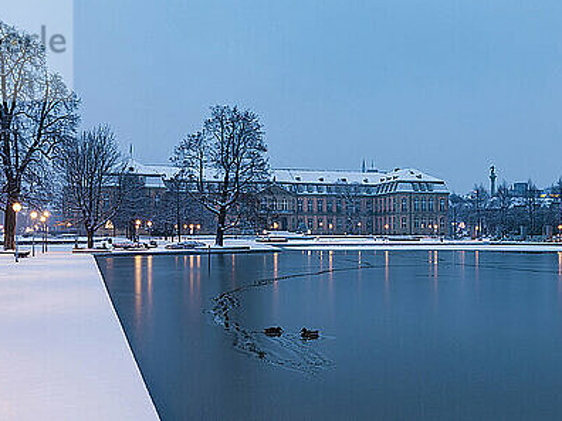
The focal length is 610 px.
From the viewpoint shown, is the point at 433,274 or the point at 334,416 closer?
the point at 334,416

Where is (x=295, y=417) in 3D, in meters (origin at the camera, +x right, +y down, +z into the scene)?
(0.16, 2.17, 6.40)

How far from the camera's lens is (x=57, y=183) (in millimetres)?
50754

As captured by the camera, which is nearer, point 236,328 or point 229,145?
point 236,328

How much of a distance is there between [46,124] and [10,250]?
9170 millimetres

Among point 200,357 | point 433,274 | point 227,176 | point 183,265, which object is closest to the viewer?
point 200,357

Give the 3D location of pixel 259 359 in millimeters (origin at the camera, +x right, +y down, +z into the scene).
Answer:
(-333, 2261, 9255)

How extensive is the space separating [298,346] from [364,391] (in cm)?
291

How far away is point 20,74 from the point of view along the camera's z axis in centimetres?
4149

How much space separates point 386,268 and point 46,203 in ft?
87.0

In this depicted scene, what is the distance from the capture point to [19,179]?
136ft

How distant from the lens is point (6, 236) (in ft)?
141

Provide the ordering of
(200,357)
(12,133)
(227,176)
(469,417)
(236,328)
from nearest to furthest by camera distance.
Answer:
(469,417) → (200,357) → (236,328) → (12,133) → (227,176)

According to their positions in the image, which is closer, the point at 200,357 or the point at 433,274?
the point at 200,357

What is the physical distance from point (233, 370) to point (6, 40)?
39.5 metres

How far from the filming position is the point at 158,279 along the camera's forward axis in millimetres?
23192

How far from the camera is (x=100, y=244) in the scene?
59253 millimetres

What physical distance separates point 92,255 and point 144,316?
29879 mm

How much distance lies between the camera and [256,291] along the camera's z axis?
747 inches

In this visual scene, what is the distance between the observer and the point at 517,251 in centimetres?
5152

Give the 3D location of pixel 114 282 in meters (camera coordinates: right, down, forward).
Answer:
(-5.99, 2.60, 21.97)

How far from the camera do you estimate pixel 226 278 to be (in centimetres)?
2366

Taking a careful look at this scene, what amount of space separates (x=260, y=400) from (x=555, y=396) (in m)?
3.54
